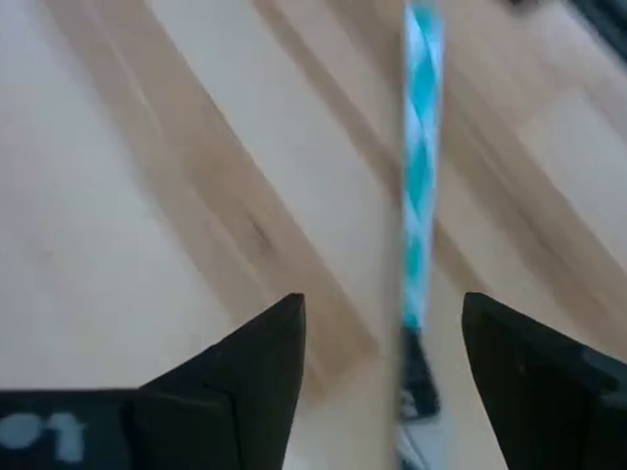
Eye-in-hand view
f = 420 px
Compare the depth of the surface at 260,435 and the teal-and-white handle at 419,196; which is closer to the camera? Answer in a sentence. Answer: The surface at 260,435 is closest.
Compare the depth of the surface at 571,371 and the surface at 271,29; which is closer to the camera? Answer in a sentence. Answer: The surface at 571,371 is closest.
Compare the depth of the surface at 469,26 and the surface at 433,327; which is closer to the camera? Answer in a sentence. Answer: The surface at 433,327 is closest.
Compare the depth of the surface at 271,294 and the surface at 32,116; which is closer to the camera? Answer in a sentence. Answer: The surface at 271,294 is closest.
Calculate the distance from the surface at 271,294 to the teal-and-white handle at 419,196. Use centimeters. Tell me briefly. Answer: Looks like 6.5 cm.
For the log: distance between the surface at 260,435 and the surface at 271,29, in centimeters? Tell me briefly. Answer: ~16.3 cm
